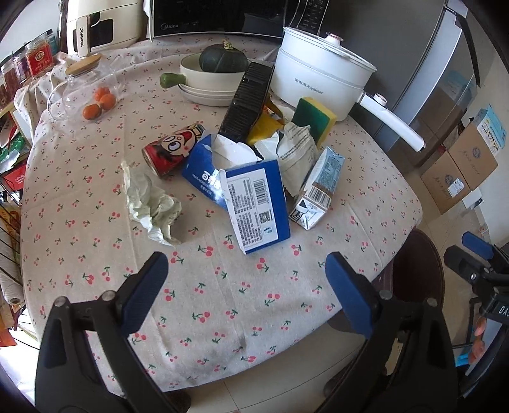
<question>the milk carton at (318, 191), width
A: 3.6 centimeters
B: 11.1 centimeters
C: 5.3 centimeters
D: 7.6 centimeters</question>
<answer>A</answer>
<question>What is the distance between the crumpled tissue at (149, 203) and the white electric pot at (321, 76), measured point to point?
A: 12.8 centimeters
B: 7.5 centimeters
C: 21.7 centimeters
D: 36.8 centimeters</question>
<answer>D</answer>
